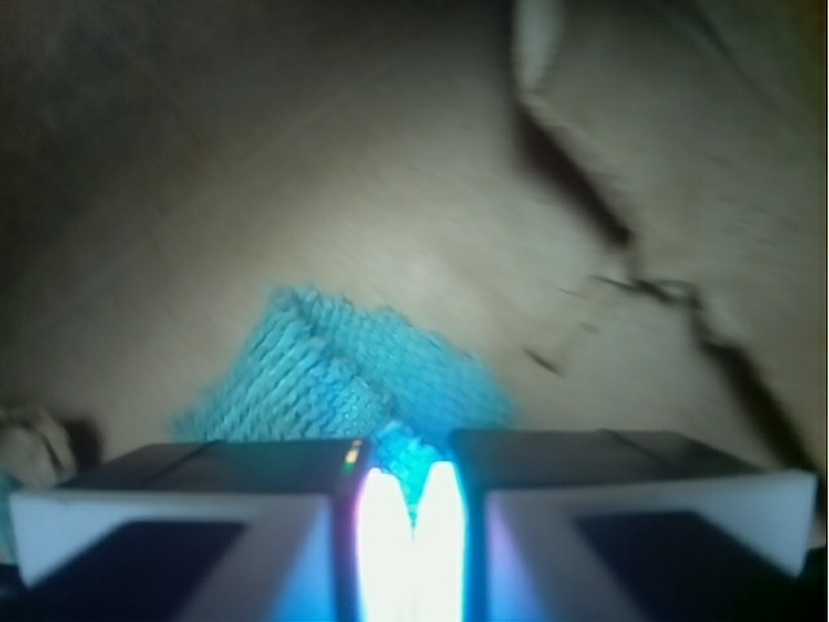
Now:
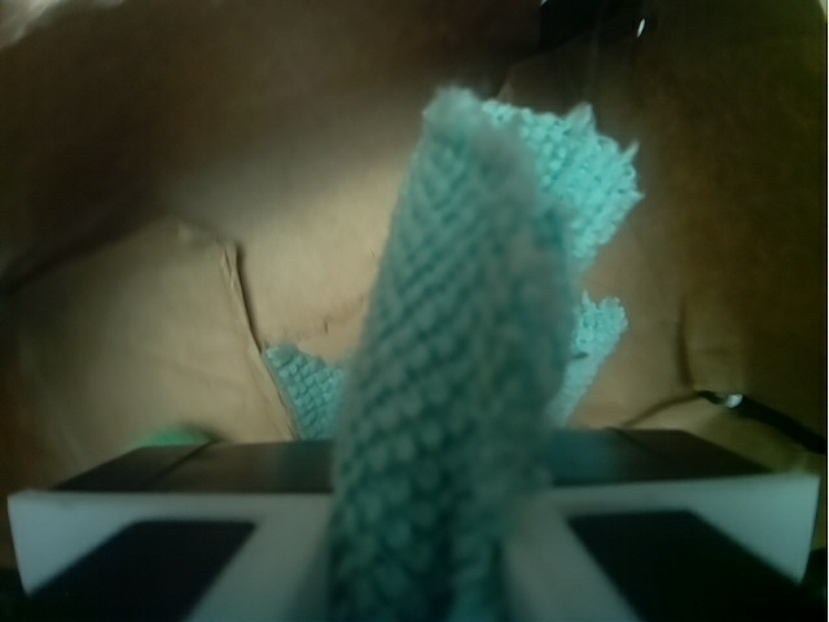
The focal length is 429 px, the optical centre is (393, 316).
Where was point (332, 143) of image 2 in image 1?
[299, 138]
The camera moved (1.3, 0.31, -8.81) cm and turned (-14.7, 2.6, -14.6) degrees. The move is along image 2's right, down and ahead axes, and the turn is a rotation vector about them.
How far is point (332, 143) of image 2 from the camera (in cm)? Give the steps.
Same point in image 1: (299, 138)
Lens distortion: small
Without the rotation = (299, 138) rotated by (14.7, -2.6, 14.6) degrees = (333, -37)
Shift in y = -37 − 143 = -180 px
Pixels from centre = -37 − 316 = -353 px
Depth = (focal length × move down − pixels from centre × move ahead) ÷ shift = (429 × 0.31 − (-353) × (-8.81)) ÷ (-180) = (132.99 − 3109.93) ÷ (-180) = -2976.94 ÷ (-180) = 16.5 cm
